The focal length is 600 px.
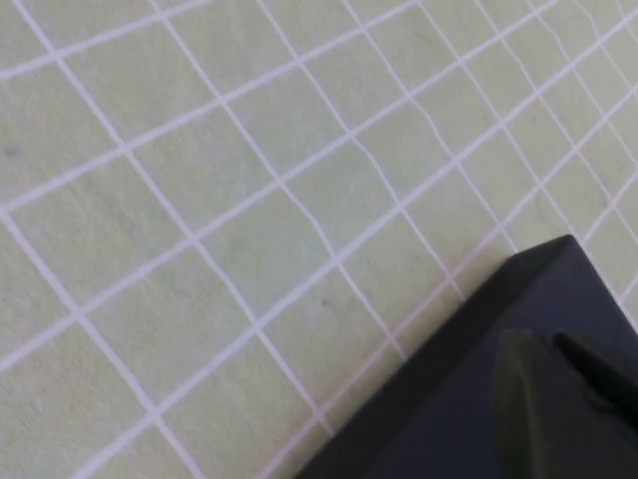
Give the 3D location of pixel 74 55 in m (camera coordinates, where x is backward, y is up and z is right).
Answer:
(-0.219, 0.070, -0.087)

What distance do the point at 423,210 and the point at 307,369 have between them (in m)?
0.099

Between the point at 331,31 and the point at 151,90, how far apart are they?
0.099m

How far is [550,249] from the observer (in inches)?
10.40

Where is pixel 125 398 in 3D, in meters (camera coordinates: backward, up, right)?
(-0.191, -0.048, -0.060)

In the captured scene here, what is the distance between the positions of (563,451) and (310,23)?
0.247 m

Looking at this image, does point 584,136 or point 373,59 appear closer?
point 373,59

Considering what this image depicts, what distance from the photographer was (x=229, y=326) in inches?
8.51

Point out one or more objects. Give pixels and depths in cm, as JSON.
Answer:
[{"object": "case lid", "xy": [469, 398], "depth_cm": 21.0}]

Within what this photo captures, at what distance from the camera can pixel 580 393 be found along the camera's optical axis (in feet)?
0.269

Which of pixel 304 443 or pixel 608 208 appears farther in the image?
pixel 608 208

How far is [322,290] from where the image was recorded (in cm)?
24.2

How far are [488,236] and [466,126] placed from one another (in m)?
0.060

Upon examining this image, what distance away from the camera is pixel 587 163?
356mm

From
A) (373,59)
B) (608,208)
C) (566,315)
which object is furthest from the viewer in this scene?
(608,208)

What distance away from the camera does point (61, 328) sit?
18.9 cm

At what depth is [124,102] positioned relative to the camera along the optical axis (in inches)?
8.79

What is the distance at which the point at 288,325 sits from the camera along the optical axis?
0.752 feet
